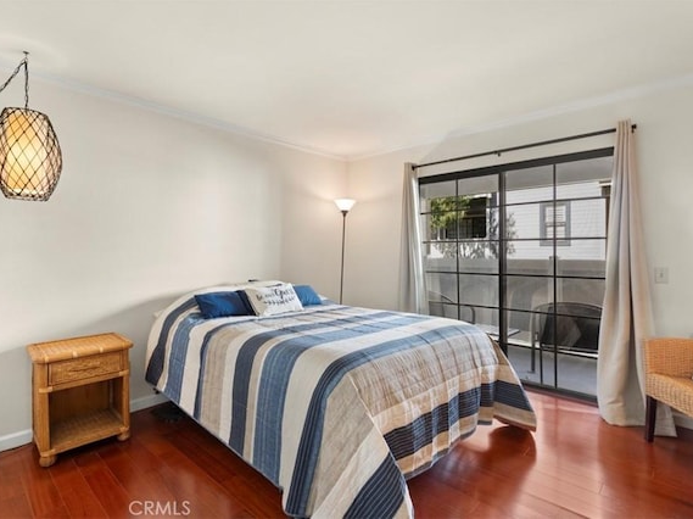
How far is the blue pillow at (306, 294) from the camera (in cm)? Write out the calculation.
Endpoints: (293, 286), (322, 304)
True size ≈ 30.5 cm
Size in pixels = √((322 − 293)² + (304 − 286)²) = 34 px
Focal length ≈ 380 px
Depth = focal length × true size / size in pixels = 380 × 30.5 / 34 = 340.9 cm
